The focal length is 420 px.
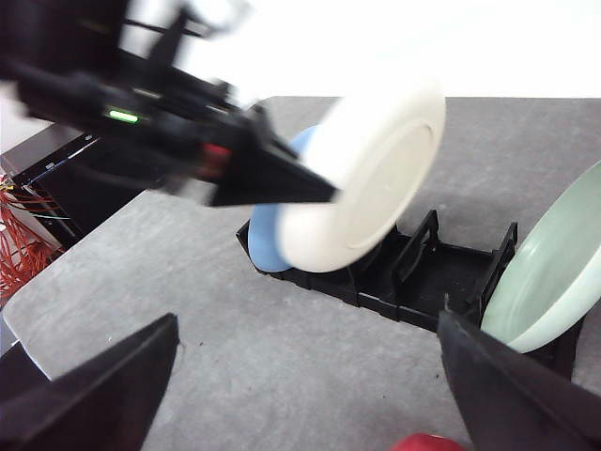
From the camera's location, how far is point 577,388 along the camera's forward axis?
82 millimetres

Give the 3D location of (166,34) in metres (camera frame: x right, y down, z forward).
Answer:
(-0.075, -0.101, 0.226)

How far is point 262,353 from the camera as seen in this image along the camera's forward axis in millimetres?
505

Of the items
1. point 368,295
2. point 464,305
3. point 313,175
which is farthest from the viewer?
point 368,295

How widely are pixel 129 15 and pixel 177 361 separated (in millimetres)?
437

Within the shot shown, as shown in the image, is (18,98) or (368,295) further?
(368,295)

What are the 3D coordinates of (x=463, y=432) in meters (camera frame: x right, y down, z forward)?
(0.134, 0.181, 0.371)

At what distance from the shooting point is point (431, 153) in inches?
14.85

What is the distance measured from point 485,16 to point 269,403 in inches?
25.24

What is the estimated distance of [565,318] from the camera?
0.934ft

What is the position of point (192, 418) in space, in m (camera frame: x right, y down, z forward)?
(-0.128, 0.214, 0.471)

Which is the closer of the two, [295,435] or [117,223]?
[295,435]

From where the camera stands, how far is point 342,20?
0.831 metres

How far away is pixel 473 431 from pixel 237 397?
41.1 cm

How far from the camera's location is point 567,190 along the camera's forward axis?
0.421 meters

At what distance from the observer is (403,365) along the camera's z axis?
43.6 centimetres

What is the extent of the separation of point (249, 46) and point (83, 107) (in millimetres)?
905

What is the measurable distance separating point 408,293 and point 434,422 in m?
0.140

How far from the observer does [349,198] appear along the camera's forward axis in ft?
0.976

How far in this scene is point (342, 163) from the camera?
28.1cm

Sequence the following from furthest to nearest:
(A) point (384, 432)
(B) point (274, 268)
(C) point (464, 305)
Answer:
(B) point (274, 268) → (C) point (464, 305) → (A) point (384, 432)

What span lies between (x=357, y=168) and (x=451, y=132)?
485 mm

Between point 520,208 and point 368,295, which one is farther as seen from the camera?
point 520,208
